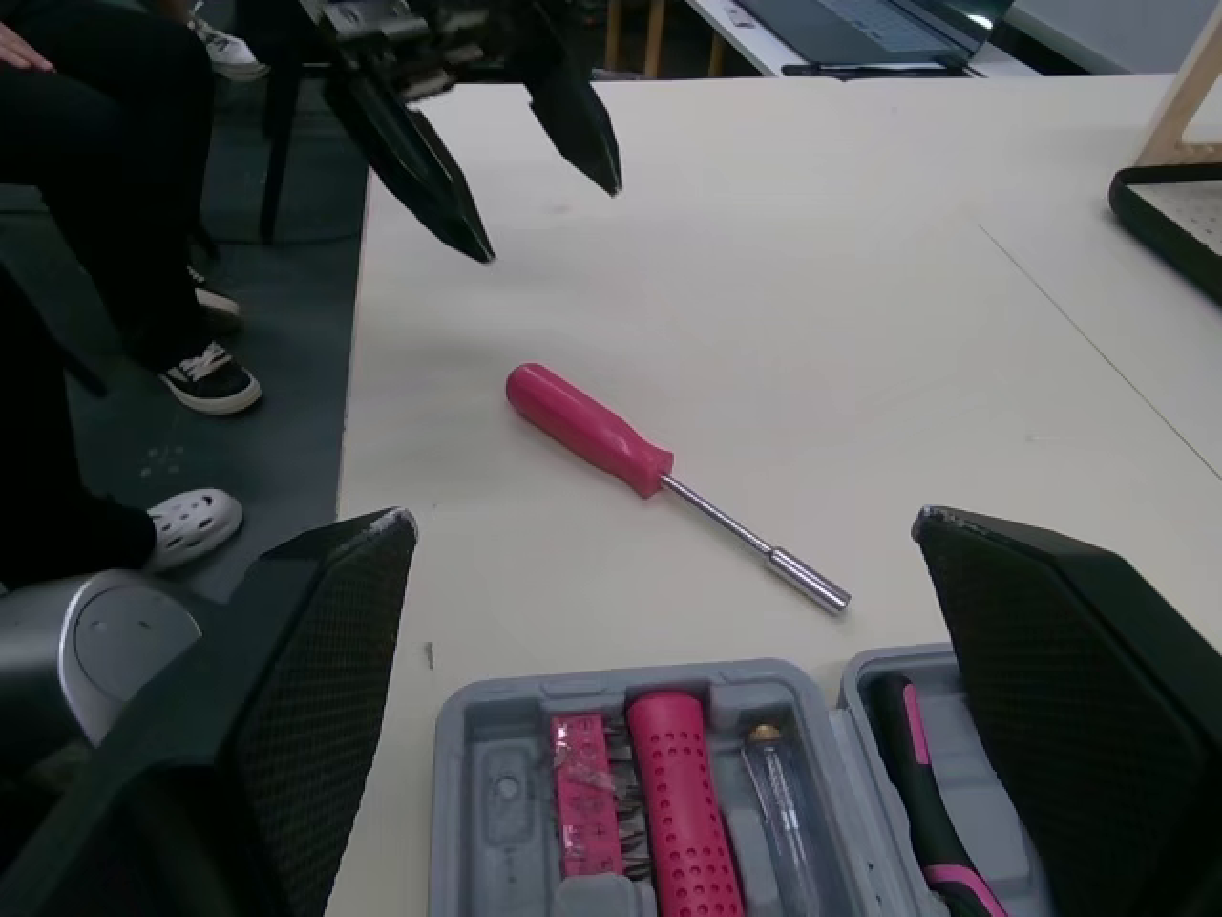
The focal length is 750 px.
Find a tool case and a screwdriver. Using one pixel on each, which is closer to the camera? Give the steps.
Tool case: pixel (1041, 677), depth: about 7.5 cm
Screwdriver: pixel (541, 396), depth: about 32.8 cm
Comparison: 7.5 < 32.8
Closer: tool case
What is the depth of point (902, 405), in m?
0.355
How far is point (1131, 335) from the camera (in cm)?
40.3
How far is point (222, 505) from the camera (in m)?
1.078
